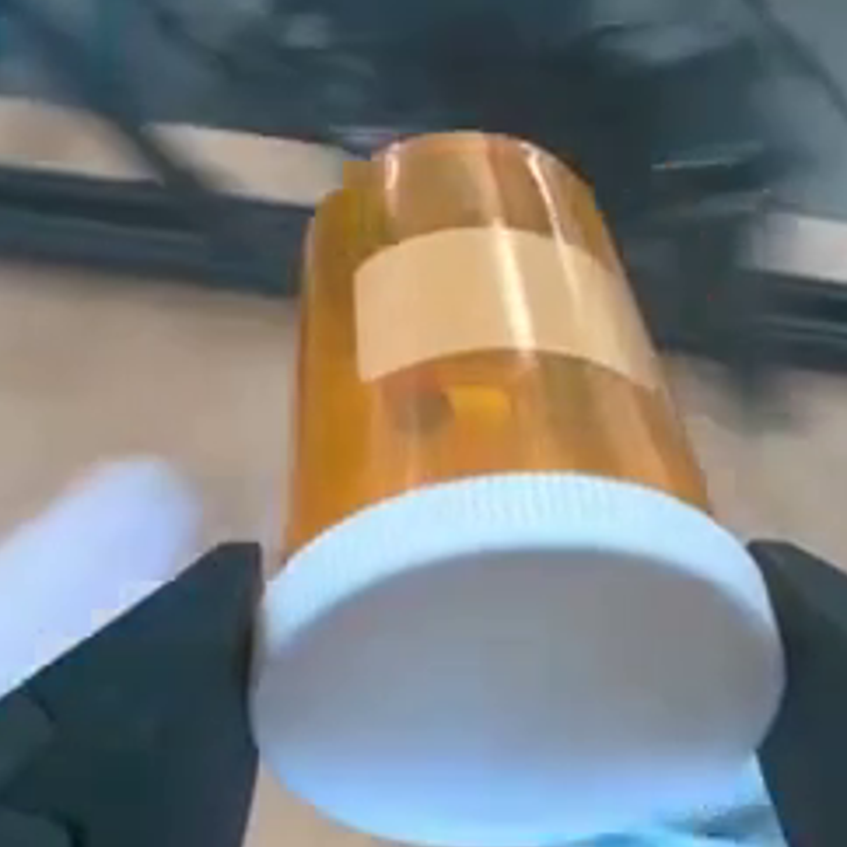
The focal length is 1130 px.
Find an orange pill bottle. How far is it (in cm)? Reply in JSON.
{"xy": [523, 659], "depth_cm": 8.5}
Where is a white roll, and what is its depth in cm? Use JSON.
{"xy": [26, 600], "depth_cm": 38.4}
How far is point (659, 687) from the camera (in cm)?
8.7
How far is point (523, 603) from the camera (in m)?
0.082
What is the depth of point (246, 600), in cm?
9.3
